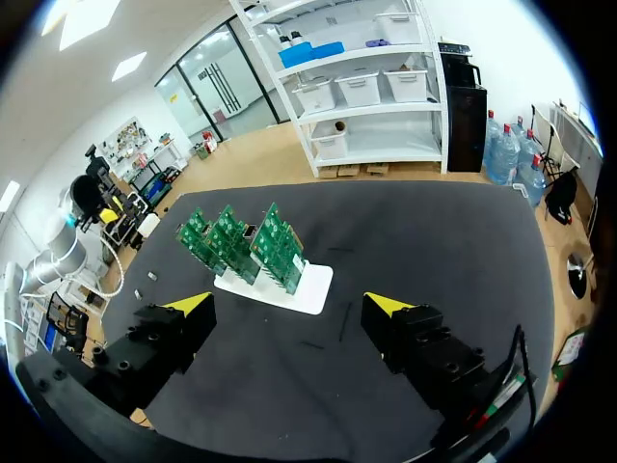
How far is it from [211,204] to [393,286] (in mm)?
575

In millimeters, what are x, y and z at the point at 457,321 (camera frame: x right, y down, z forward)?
(207, 124, 177)

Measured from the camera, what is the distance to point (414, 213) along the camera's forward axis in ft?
1.036

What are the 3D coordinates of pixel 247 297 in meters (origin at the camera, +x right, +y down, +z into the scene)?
(-0.085, 0.127, 0.336)

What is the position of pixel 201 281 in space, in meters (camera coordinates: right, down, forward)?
(-0.208, 0.125, 0.407)

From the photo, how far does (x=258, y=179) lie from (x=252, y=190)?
167.5cm

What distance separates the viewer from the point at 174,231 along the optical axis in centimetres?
61.8

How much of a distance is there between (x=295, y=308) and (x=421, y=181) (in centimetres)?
34.1

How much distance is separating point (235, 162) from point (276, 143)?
0.659 m

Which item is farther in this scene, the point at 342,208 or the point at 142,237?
the point at 142,237

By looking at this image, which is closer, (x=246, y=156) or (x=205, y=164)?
(x=246, y=156)

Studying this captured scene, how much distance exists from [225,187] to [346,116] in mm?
1739

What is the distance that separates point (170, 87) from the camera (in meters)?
3.075

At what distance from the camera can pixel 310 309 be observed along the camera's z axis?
0.275m

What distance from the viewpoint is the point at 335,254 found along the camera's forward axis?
1.084 feet

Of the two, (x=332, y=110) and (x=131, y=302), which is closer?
(x=131, y=302)

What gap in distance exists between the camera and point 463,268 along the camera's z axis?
21.7 cm

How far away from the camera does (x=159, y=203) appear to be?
324.7 cm

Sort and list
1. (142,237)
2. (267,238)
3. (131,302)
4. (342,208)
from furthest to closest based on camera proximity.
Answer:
(142,237), (131,302), (342,208), (267,238)

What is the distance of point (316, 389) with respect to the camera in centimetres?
19.6

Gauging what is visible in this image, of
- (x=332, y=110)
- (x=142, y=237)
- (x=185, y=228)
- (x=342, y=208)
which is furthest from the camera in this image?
(x=142, y=237)

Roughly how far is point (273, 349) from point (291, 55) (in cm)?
145.0

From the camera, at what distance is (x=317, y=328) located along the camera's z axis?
0.257m
